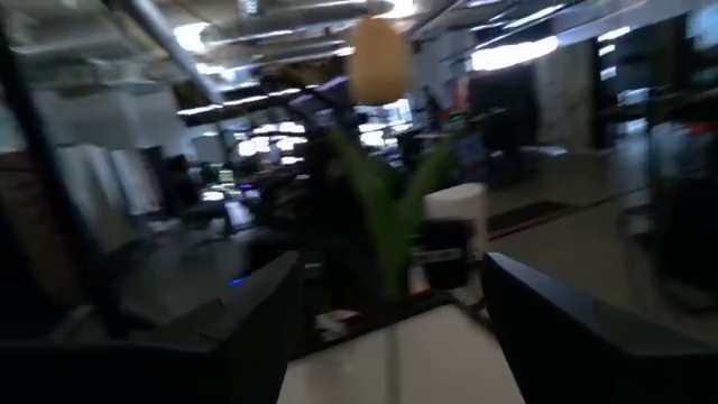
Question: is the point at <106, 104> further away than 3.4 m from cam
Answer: Yes.

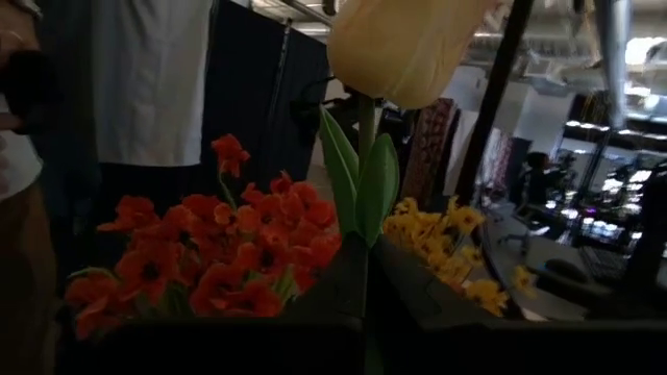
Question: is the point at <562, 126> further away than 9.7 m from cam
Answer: No.

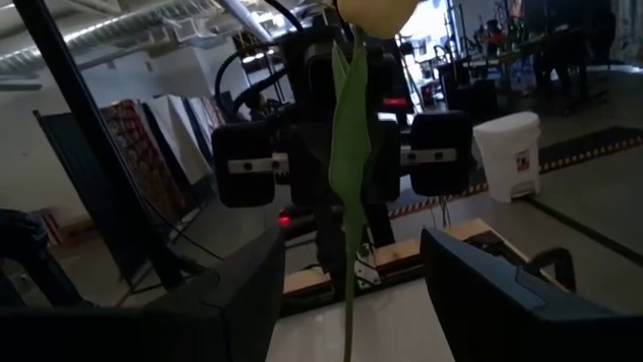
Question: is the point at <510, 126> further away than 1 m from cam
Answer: Yes.

